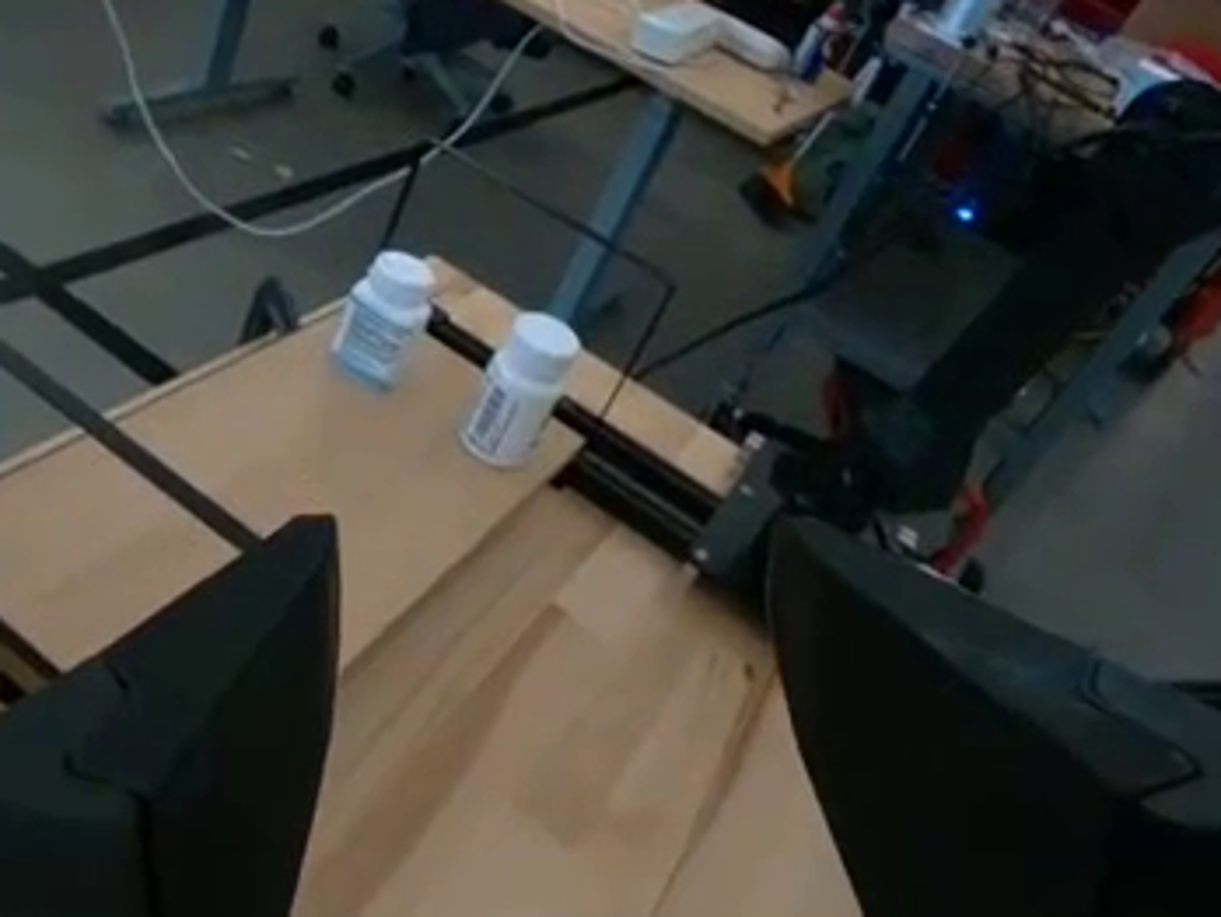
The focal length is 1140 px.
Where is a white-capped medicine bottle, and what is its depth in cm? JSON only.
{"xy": [530, 369], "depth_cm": 70.1}
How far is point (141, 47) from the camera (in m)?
3.38
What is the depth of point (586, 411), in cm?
88.0
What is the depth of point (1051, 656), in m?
0.08
